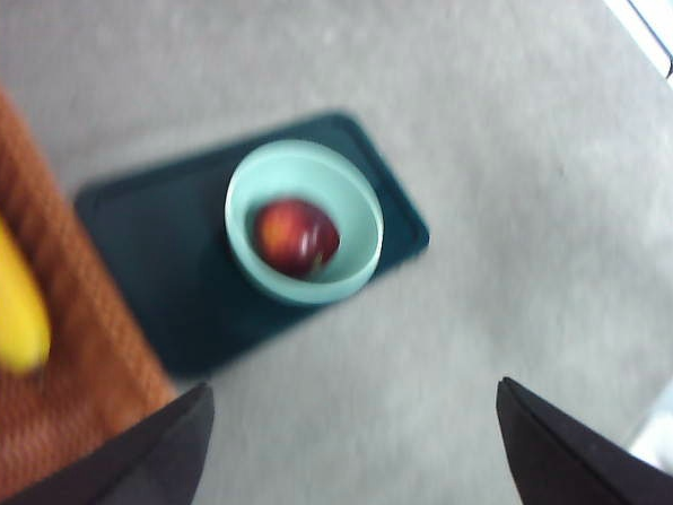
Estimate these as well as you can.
[request] how far is the plum at 295,237 away from the gripper tips
[centimeters]
[reply] about 26.5 centimetres
